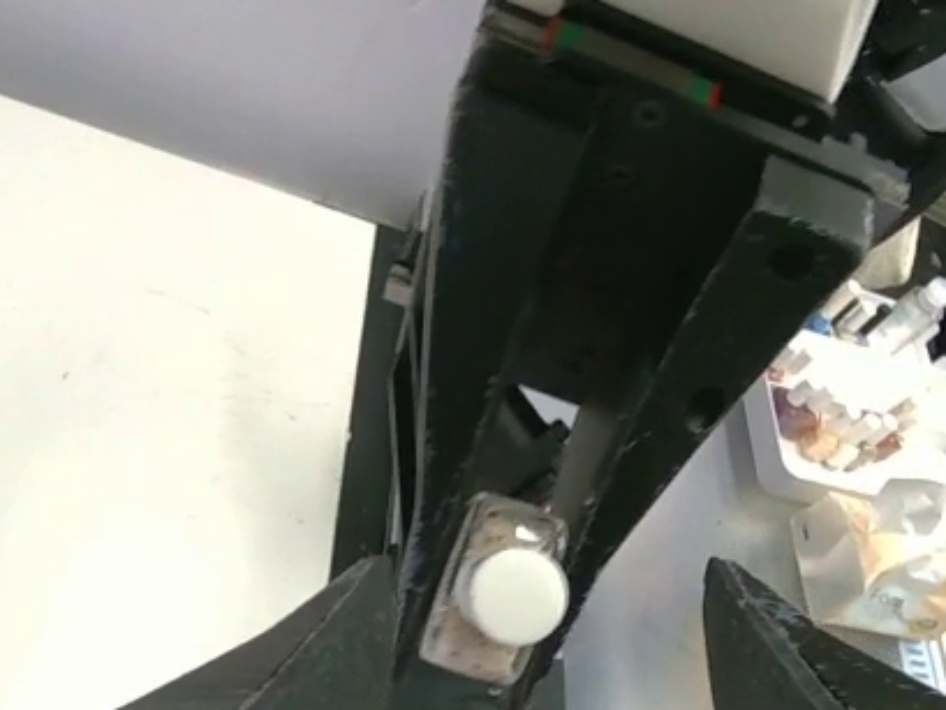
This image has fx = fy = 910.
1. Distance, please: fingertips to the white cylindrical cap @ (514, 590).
Approximately 0.006 m.
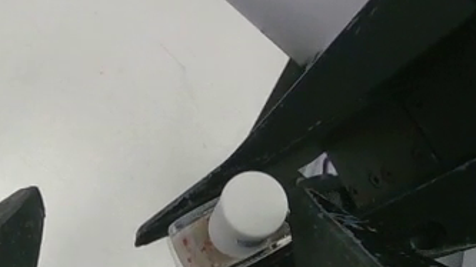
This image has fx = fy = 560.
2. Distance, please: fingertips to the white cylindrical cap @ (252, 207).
Approximately 0.025 m.
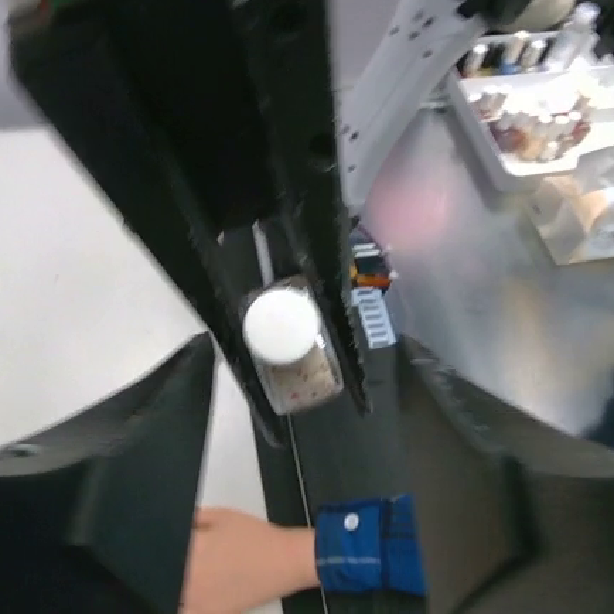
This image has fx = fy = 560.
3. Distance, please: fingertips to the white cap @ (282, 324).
Approximately 0.029 m.
